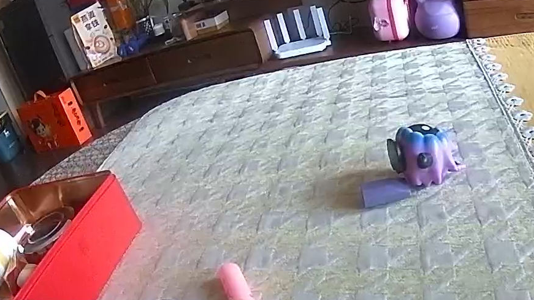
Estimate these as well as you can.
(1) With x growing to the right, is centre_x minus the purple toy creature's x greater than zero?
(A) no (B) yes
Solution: (A)
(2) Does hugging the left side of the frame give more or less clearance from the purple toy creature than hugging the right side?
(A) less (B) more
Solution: (B)
